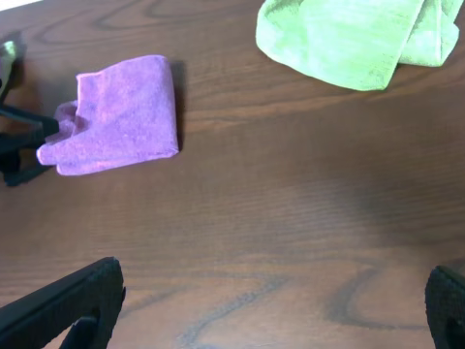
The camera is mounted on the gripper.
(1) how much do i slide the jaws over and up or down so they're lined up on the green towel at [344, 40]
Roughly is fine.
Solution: right by 0.08 m, up by 0.06 m
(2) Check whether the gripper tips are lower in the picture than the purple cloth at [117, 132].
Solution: yes
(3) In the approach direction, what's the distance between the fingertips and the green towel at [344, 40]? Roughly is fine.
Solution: 0.32 m
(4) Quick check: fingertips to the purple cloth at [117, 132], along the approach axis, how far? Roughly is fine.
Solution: 0.28 m
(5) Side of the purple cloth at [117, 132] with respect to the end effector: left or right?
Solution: left
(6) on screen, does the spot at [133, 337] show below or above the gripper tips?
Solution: below
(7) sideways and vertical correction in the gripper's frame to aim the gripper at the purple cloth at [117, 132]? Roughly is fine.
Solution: left by 0.18 m, down by 0.04 m
